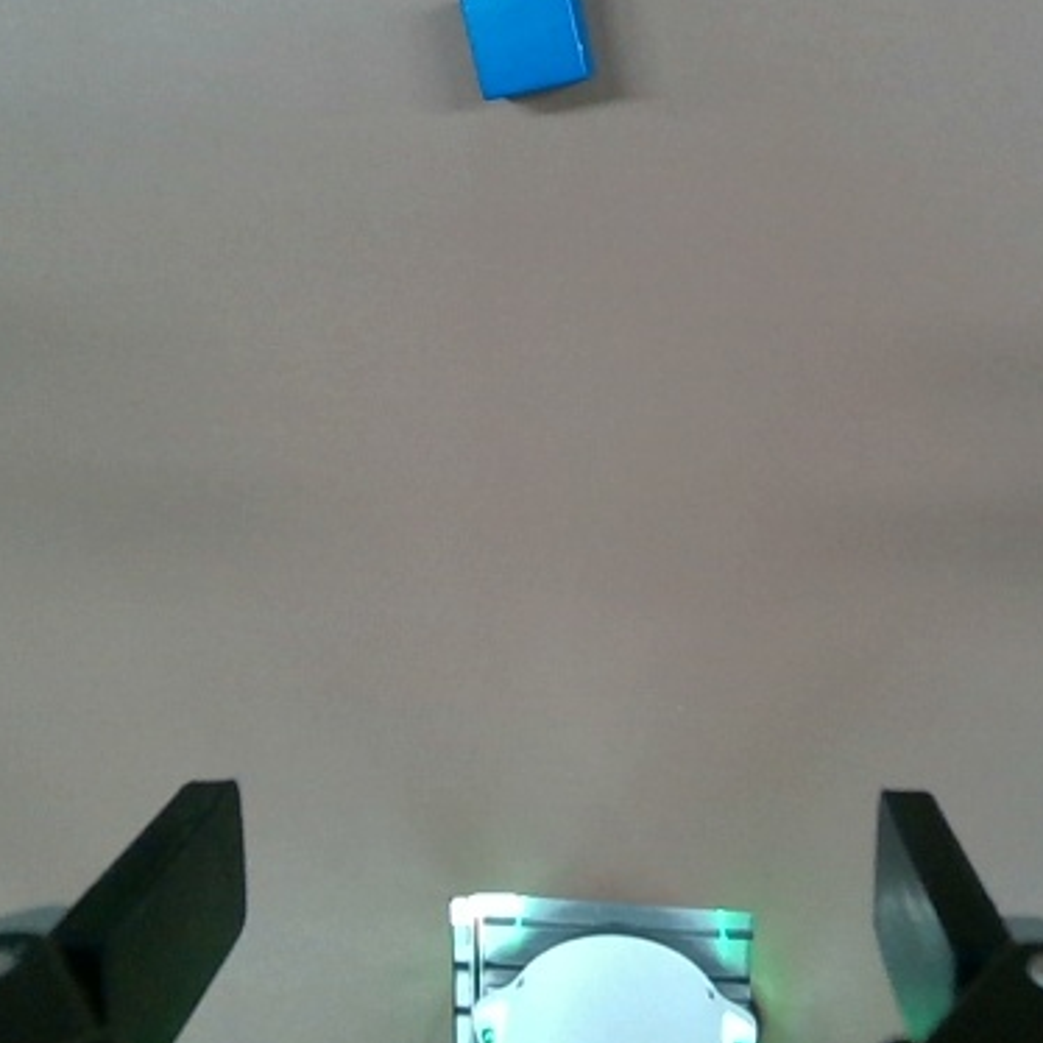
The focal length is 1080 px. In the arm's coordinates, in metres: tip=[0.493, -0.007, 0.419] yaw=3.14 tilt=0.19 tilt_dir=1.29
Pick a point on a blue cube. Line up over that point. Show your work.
Blue cube: at (528, 18)
Going straight down, the gripper lands at: (654, 298)
Error right in the image ≈ -0.052 m
Error up in the image ≈ 0.137 m
Image right, in the arm's axes = (cos(yaw), sin(yaw)) = (cos(3.14), sin(3.14)) = (-1.000, 0.002)
Image up, in the arm's axes = (-sin(yaw), cos(yaw)) = (-0.002, -1.000)
Move = error right · image right + error up · image up = -0.052 · (-1.000, 0.002) + 0.137 · (-0.002, -1.000) = (0.052, -0.137) m
Goal = tip + move = (0.493, -0.007) + (0.052, -0.137) = (0.545, -0.144) m
Distance to move = √(0.052² + (-0.137)²) = 0.147 m
Lined up to begin with (within 0.02 m)? 0.147 ≥ 0.02, so no
